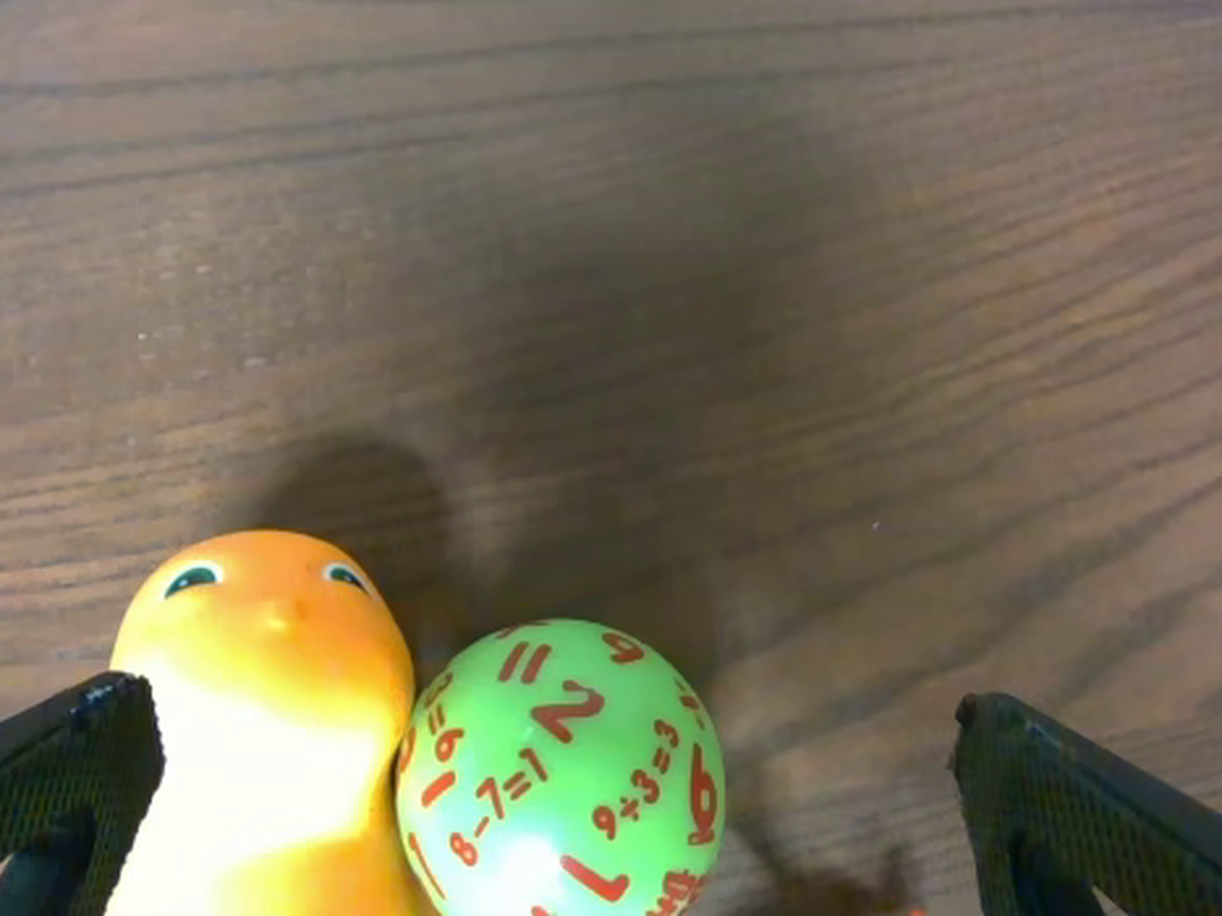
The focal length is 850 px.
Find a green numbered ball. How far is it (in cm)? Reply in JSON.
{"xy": [561, 773], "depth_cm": 14.6}
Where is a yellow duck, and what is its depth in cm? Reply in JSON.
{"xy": [262, 642], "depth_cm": 15.3}
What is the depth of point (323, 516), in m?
0.222
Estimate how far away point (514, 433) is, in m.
0.227
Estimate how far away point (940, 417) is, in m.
0.227
